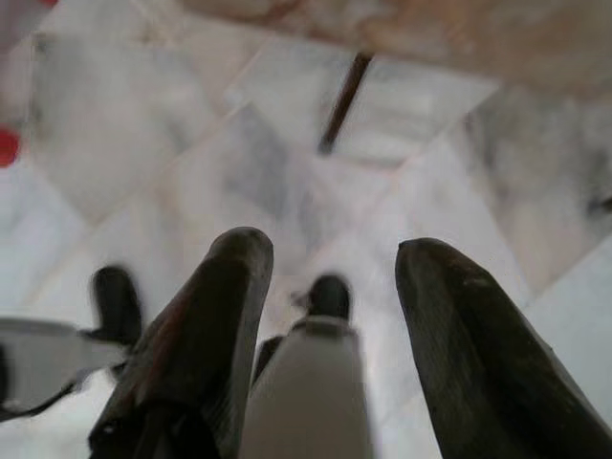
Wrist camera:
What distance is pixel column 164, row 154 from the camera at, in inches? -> About 25 inches from the camera.
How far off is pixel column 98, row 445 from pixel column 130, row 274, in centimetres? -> Best guess: 64 centimetres.
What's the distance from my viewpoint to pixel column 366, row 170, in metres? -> Depth: 0.64 metres.
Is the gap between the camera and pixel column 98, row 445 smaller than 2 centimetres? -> nope
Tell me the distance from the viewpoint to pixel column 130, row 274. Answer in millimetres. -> Close to 639 millimetres.
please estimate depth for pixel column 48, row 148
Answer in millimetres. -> The camera is 643 millimetres from pixel column 48, row 148.
